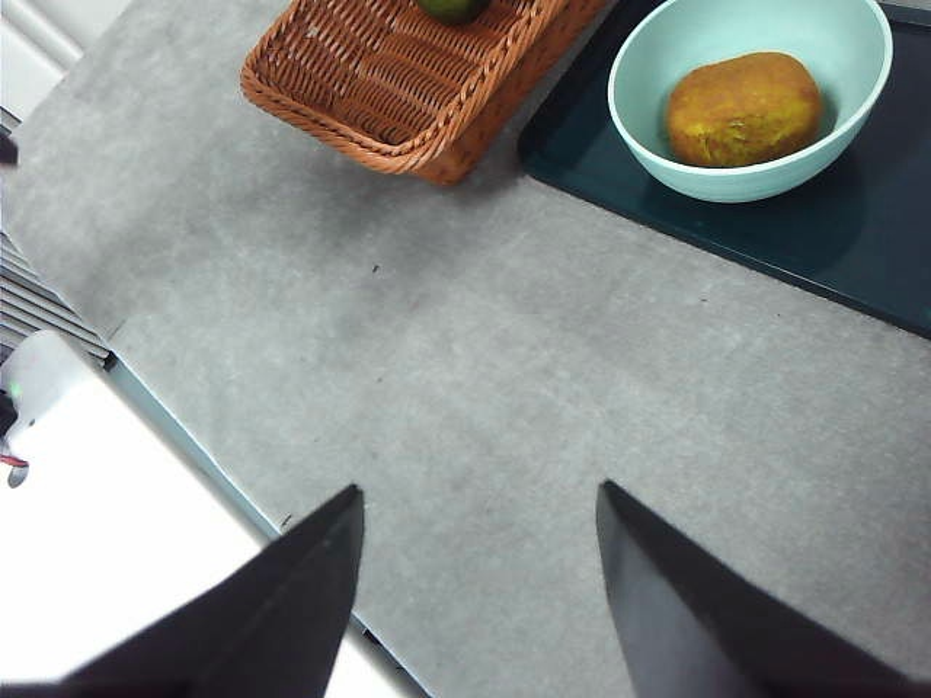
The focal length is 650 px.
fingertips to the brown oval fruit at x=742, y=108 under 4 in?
no
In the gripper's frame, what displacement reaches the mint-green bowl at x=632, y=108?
right: 3.0 in, up: 2.5 in and forward: 9.7 in
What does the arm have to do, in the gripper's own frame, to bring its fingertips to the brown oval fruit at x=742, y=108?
right: 4.8 in, up: 2.6 in and forward: 8.5 in
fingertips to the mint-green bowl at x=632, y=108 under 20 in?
yes
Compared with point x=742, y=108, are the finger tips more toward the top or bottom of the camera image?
bottom
